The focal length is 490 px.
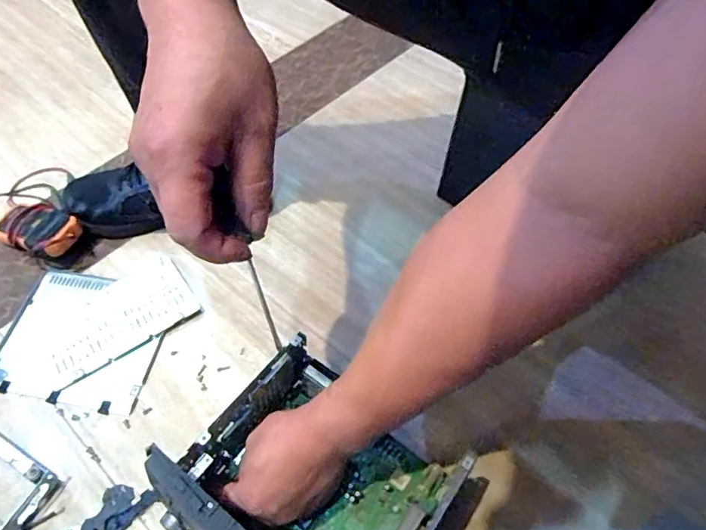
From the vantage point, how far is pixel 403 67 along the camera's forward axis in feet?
2.799

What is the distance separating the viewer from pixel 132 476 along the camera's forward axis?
0.453m

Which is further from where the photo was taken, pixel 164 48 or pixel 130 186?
pixel 130 186

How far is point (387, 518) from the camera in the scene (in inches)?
16.94

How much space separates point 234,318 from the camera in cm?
55.9

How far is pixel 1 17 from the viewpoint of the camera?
966 mm

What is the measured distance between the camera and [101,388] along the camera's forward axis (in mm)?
503

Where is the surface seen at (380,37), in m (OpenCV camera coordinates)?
(0.043, -0.391, 0.881)

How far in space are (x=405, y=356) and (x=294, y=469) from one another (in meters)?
0.132

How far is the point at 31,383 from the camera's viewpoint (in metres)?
0.503

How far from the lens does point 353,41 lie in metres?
0.899

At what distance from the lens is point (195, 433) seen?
48.1 centimetres

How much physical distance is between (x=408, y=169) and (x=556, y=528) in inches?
18.05

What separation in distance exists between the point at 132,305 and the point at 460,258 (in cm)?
42.6

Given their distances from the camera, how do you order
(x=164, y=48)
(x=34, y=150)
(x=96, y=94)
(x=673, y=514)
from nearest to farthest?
(x=164, y=48) → (x=673, y=514) → (x=34, y=150) → (x=96, y=94)

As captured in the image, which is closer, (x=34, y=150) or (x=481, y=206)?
(x=481, y=206)

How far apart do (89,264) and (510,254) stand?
21.07 inches

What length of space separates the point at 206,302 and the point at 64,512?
254 mm

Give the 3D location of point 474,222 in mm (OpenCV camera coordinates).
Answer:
(70, -24, 296)

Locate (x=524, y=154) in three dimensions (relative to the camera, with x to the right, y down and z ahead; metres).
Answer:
(0.090, -0.058, 0.275)

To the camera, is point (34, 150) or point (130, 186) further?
point (34, 150)

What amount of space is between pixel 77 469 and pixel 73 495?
0.081 ft

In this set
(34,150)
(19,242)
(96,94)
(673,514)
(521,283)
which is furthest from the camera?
(96,94)
